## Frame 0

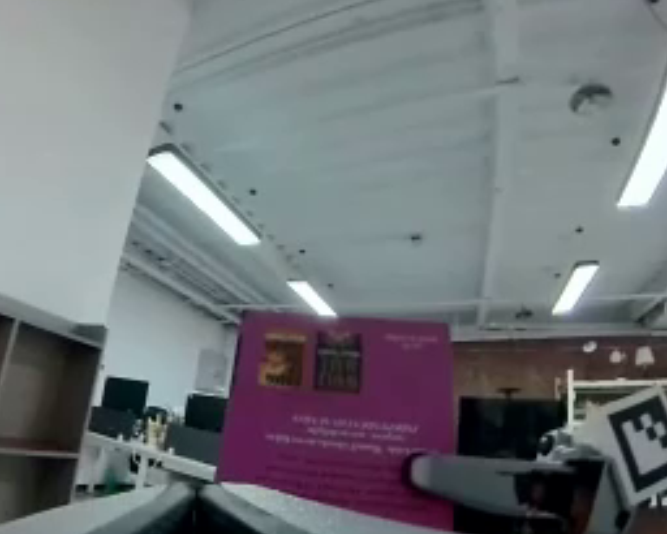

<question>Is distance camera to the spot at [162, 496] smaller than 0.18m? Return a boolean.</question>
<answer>True</answer>
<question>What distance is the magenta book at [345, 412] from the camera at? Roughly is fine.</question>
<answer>Estimated at 0.3m.</answer>
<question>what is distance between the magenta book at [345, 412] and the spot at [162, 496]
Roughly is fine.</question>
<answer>Around 0.2m, point to point.</answer>
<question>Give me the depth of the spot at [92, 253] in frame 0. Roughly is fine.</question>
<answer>Maybe 1.0m.</answer>
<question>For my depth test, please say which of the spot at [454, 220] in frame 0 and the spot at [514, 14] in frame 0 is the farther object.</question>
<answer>The spot at [454, 220] in frame 0 lies farther out.</answer>
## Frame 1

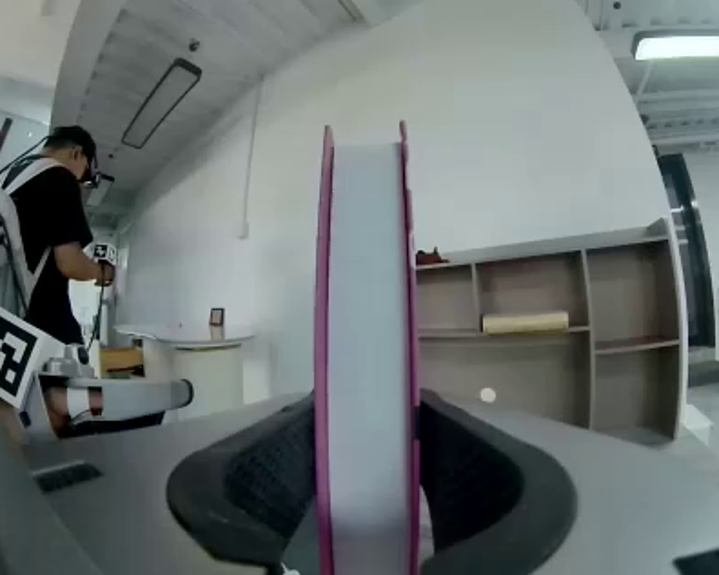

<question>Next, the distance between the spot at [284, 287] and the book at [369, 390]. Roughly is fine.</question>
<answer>About 1.3m, straight-line.</answer>
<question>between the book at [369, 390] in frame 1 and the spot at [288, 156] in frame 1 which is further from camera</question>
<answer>That's the spot at [288, 156] in frame 1.</answer>
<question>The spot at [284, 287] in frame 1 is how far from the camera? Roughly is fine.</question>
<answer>It's about 1.4m away.</answer>
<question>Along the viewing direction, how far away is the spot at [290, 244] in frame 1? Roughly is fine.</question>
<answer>The camera is 1.4m from the spot at [290, 244] in frame 1.</answer>
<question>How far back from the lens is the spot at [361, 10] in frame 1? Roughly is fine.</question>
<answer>1.0m.</answer>
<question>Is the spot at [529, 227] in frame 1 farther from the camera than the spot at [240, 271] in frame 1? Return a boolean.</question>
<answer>False</answer>
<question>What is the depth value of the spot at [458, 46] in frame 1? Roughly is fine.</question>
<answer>About 0.9m.</answer>
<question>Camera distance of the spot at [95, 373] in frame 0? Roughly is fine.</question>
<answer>0.8m from the camera.</answer>
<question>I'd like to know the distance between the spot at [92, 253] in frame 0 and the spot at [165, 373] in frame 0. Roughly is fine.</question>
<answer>4.4m or so.</answer>
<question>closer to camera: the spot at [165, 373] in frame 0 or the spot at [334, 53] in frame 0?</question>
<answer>It's the spot at [334, 53] in frame 0.</answer>
